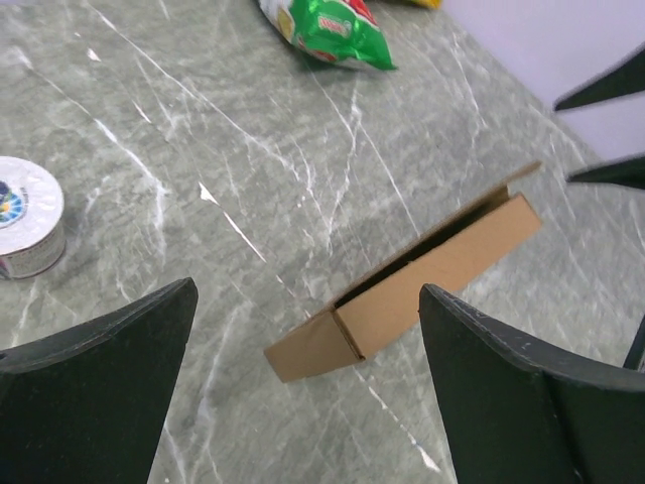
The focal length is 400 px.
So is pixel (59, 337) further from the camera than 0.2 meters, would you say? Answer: no
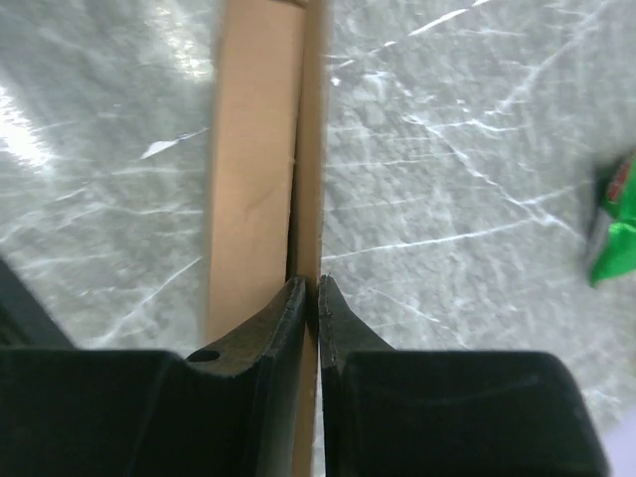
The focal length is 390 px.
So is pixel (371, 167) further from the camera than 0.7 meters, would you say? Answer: no
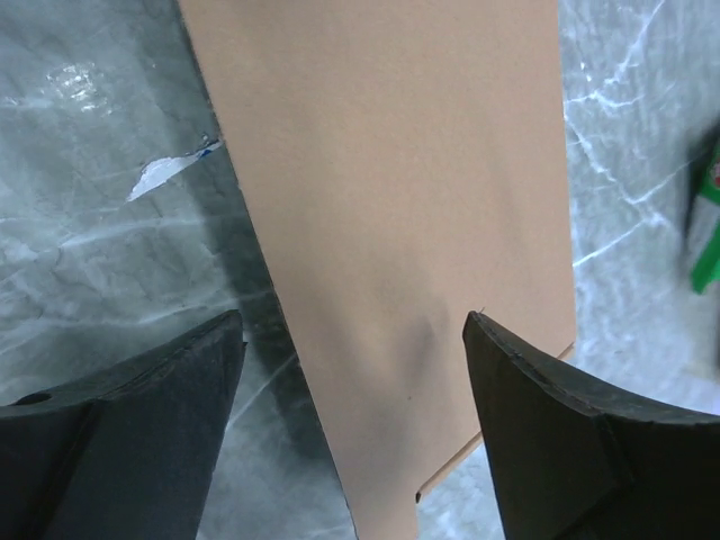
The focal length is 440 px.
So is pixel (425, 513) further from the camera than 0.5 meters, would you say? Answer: no
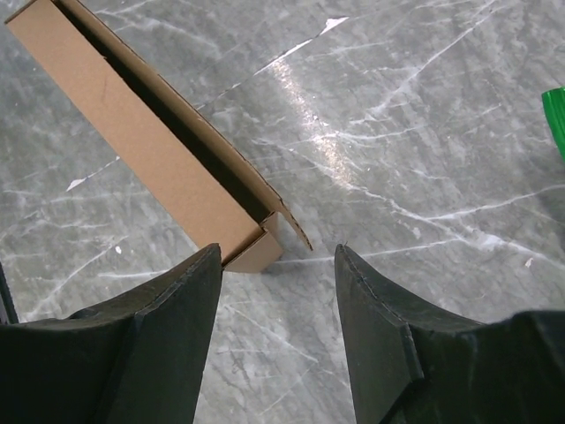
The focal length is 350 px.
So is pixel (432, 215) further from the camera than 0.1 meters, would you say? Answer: yes
